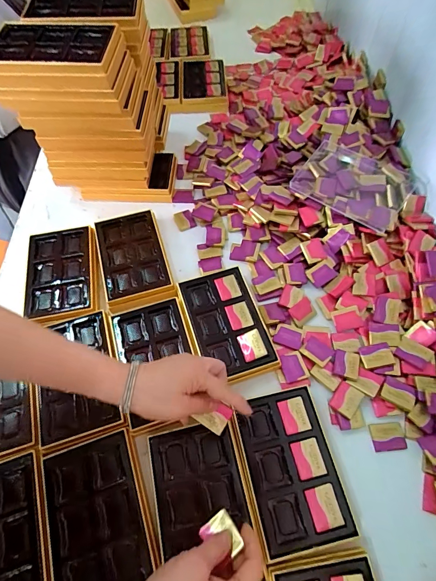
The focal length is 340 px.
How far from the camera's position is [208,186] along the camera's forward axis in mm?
645

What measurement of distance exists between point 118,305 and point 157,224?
0.17 meters

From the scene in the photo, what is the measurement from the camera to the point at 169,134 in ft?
2.46

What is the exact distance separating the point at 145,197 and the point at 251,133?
0.27m

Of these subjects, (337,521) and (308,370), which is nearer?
(337,521)

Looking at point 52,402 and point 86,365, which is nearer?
point 86,365

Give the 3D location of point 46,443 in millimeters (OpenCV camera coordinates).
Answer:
(-207, 186, 412)

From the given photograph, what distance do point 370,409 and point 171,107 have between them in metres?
0.73

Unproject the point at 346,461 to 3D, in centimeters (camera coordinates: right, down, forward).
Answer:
(15.9, 21.1, 41.9)

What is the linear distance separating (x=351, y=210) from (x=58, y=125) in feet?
1.53

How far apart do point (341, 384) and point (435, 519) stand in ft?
0.56

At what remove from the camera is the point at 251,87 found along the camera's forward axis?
2.723 ft

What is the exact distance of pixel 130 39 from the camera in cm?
50.6

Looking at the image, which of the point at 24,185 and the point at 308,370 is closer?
the point at 308,370

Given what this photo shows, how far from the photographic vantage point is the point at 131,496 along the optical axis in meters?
0.39

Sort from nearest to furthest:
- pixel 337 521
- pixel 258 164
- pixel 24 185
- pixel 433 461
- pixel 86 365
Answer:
pixel 86 365
pixel 337 521
pixel 433 461
pixel 258 164
pixel 24 185

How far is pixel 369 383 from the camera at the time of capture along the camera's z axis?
0.45 metres

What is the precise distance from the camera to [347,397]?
44.0 centimetres

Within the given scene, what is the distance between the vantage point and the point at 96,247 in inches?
22.10

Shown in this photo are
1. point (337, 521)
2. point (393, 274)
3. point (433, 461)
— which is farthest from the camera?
point (393, 274)

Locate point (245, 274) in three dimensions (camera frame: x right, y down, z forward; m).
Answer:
(0.045, -0.025, 0.544)

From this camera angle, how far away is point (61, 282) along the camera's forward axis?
0.53 metres

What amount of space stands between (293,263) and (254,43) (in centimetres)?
80.1
